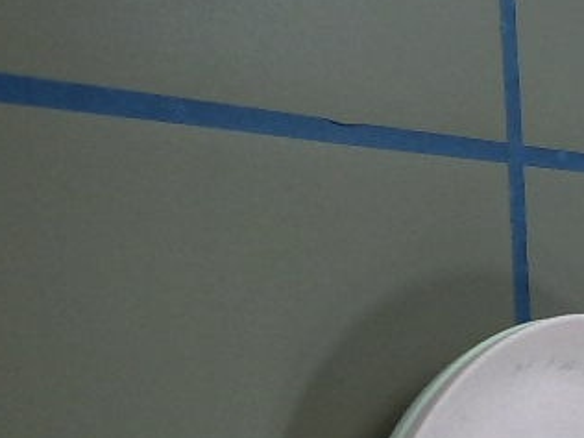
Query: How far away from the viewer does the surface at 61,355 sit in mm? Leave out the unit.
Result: 296
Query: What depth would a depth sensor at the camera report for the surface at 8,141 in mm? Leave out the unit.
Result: 297
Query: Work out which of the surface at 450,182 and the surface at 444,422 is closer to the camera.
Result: surface at 444,422
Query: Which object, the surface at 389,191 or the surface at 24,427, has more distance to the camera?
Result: surface at 389,191
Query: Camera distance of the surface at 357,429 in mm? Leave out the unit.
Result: 342
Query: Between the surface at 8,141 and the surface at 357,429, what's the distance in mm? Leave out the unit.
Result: 170
